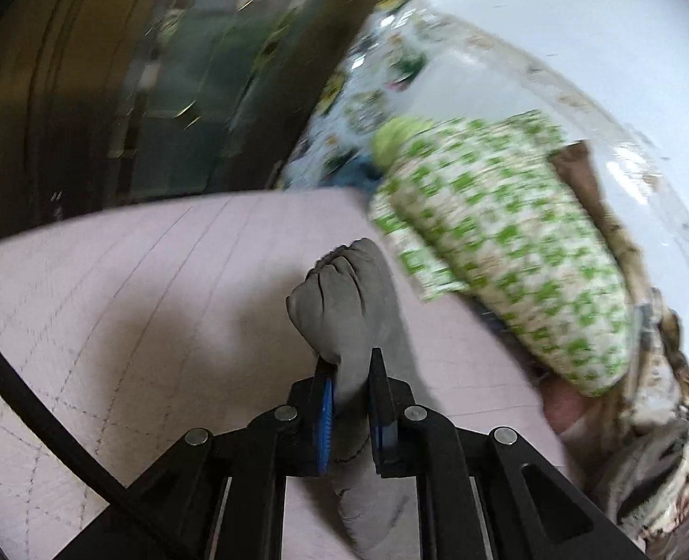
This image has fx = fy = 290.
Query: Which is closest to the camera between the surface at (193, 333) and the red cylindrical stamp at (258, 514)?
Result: no red cylindrical stamp in view
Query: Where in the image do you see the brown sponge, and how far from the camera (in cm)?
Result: no brown sponge in view
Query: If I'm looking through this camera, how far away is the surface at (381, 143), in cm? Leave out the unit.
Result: 43.7
